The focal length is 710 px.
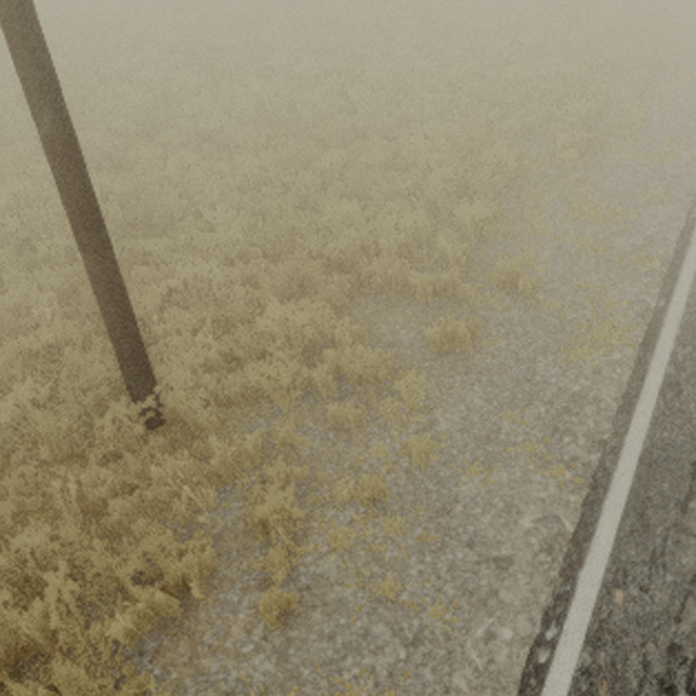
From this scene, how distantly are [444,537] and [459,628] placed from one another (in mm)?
843

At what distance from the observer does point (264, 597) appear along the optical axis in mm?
5772

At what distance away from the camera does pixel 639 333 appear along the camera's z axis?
8.14 meters

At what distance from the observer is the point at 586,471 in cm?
665

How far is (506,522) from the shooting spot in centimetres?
634

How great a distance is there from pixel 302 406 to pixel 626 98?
1033 cm

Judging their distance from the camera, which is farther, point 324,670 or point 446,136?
point 446,136

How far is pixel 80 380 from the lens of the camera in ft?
25.9

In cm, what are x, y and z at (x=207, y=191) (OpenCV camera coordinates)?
(-220, -253, 1160)

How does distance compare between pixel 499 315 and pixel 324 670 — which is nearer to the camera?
pixel 324 670

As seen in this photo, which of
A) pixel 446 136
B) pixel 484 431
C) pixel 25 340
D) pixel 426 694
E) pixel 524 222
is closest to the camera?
pixel 426 694

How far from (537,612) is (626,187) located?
7804 mm

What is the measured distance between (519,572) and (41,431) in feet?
15.6

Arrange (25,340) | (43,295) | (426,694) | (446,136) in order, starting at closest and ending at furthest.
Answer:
(426,694) → (25,340) → (43,295) → (446,136)

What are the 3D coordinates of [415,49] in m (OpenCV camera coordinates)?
(1.67, -7.17, 16.62)

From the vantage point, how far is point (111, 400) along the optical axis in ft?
25.8

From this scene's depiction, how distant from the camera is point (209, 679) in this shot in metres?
5.53

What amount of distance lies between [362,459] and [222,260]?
422 cm

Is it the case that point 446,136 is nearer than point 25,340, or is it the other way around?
point 25,340

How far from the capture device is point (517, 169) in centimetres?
1123

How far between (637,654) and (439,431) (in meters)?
2.81

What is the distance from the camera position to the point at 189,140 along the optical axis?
13025 millimetres

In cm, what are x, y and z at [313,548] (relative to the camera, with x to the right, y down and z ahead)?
(-27, 173, 632)
